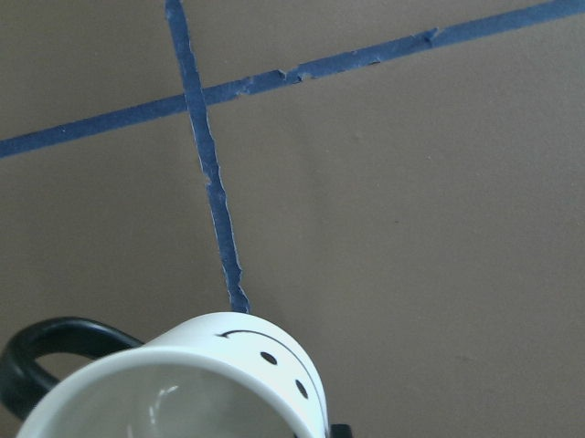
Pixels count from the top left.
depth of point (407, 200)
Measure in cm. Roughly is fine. 22 cm
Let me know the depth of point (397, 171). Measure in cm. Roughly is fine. 22 cm
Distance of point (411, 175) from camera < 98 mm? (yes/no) No
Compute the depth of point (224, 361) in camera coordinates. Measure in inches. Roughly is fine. 5 in
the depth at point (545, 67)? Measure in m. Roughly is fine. 0.22 m
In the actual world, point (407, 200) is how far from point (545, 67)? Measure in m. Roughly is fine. 0.10 m
